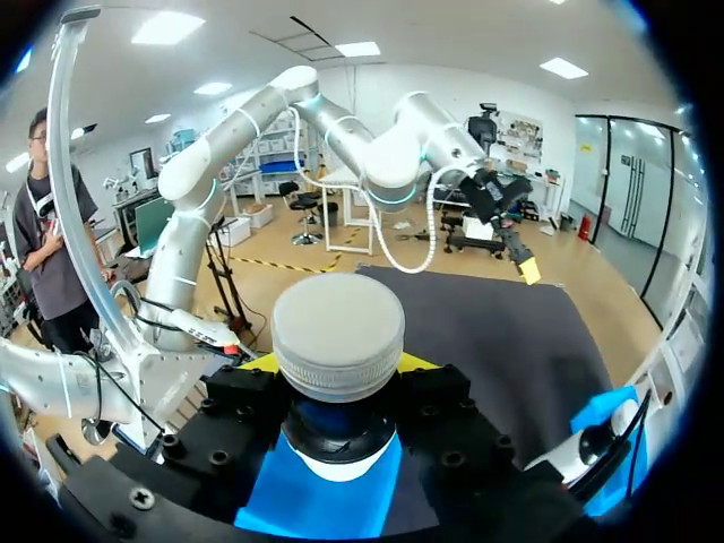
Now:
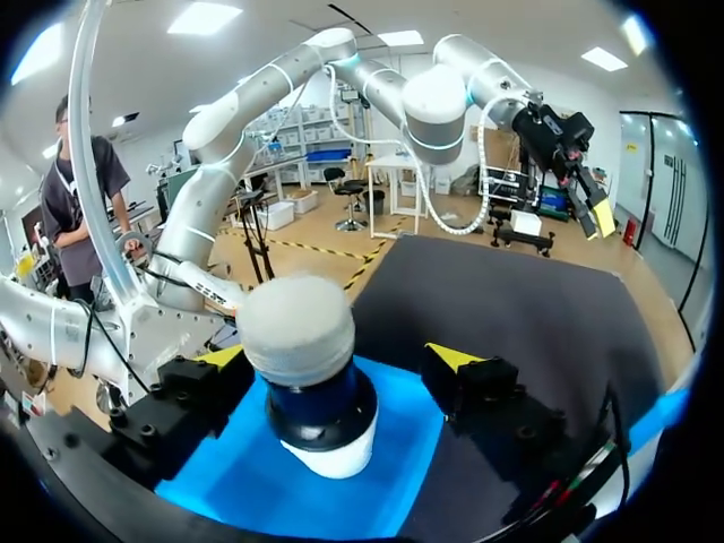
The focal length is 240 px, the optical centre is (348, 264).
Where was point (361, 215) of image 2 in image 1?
[316, 227]
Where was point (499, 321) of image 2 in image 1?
[445, 342]
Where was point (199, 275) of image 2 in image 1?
[191, 321]
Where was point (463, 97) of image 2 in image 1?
[417, 159]
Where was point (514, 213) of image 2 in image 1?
[465, 219]
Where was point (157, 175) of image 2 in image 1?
[114, 190]
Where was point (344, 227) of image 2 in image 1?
[300, 241]
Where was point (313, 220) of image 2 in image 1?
[270, 234]
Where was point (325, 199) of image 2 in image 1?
[280, 212]
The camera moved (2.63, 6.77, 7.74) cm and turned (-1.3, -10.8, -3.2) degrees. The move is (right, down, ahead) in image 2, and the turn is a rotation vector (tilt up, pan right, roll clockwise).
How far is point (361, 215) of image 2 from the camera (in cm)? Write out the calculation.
Same point in image 1: (316, 227)
Lens distortion: small
Without the rotation = (316, 227) rotated by (1.3, 10.8, 3.2) degrees = (364, 221)
Disparity in y = 221 - 215 = 6 px, too small to triangulate
Depth by eye: about 275.6 cm
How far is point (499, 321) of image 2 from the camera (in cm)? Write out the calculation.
Same point in image 1: (445, 342)
Lens distortion: too large to triangulate
Depth by eye: about 31.1 cm
